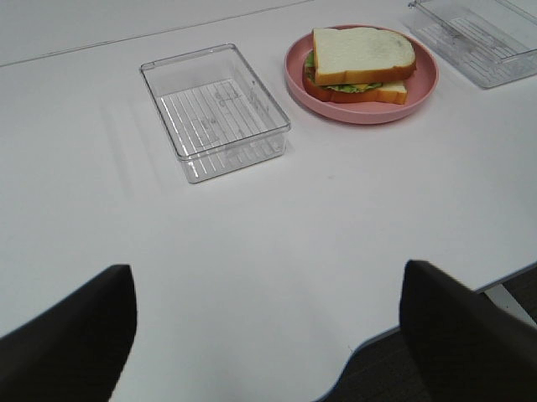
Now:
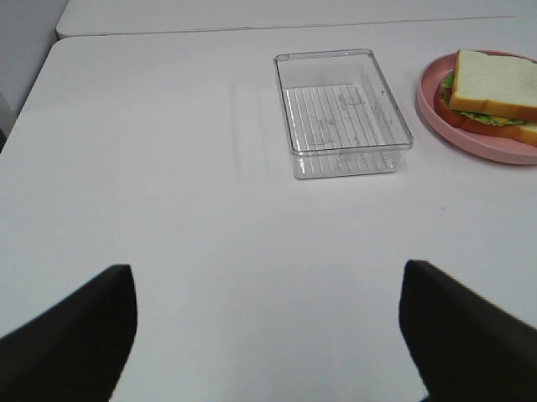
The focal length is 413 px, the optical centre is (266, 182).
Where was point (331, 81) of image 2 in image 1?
[203, 81]
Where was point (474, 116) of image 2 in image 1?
[339, 88]
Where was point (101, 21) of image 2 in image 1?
out of view
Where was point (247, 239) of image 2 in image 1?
[154, 256]
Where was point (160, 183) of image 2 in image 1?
[45, 225]
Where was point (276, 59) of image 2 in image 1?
[142, 69]
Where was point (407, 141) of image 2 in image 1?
[285, 123]
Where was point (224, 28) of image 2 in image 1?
[80, 46]
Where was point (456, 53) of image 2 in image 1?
[311, 33]
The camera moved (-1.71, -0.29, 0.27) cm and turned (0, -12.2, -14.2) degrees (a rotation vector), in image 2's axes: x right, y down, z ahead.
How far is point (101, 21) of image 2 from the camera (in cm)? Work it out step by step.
Match in image 1: out of view, so can't triangulate
Estimated depth ≈ 70.8 cm
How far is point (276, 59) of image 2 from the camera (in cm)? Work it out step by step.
Match in image 1: (142, 69)
Lens distortion: small
Without the rotation = (142, 69) rotated by (0, 12.2, 14.2) degrees = (263, 57)
Shift in x = 263 − 276 = -13 px
Pixels from centre = 263 − 266 = -3 px
Depth = (focal length × move right − pixels from centre × move ahead) / shift = (413 × (-1.71) − (-3) × 0.27) / (-13) = (-706.23 − (-0.81)) / (-13) = -705.42 / (-13) = 54.3 cm
